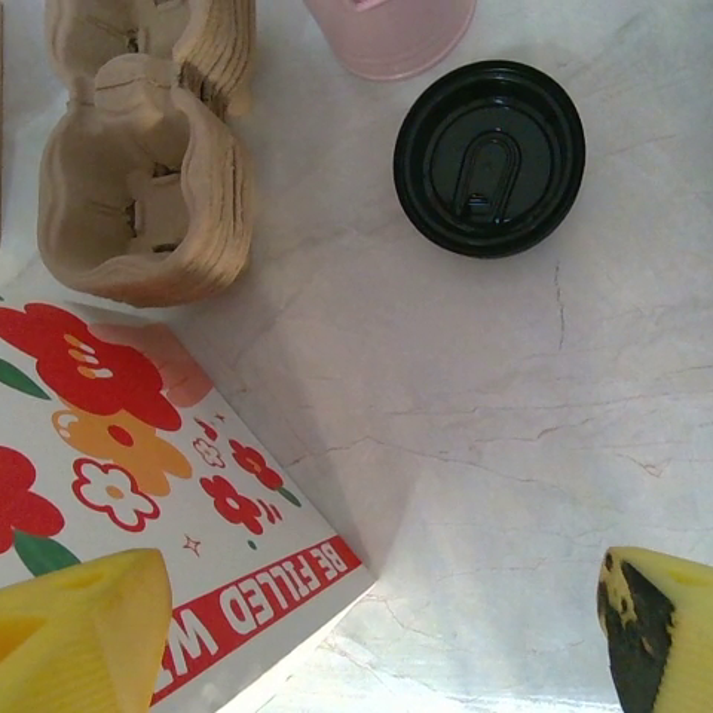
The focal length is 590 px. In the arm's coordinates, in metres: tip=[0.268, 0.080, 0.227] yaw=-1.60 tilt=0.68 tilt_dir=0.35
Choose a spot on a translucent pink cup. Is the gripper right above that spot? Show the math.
Translucent pink cup: pixel (382, 37)
Spot straight below the gripper: (503, 494)
Error right in the picture ≈ -0.048 m
Error up in the picture ≈ 0.239 m
Picture right, in the arm's axes = (cos(yaw), sin(yaw)) = (cos(-1.60), sin(-1.60)) = (-0.029, -1.000)
Picture up, in the arm's axes = (-sin(yaw), cos(yaw)) = (1.000, -0.029)
Move = error right · picture right + error up · picture up = -0.048 · (-0.029, -1.000) + 0.239 · (1.000, -0.029) = (0.240, 0.041) m
New position = tip + move = (0.268, 0.080) + (0.240, 0.041) = (0.508, 0.121) m
Length of the move = √(0.240² + 0.041²) = 0.243 m
Lined up (within 0.02 m)? 0.243 ≥ 0.02, so no
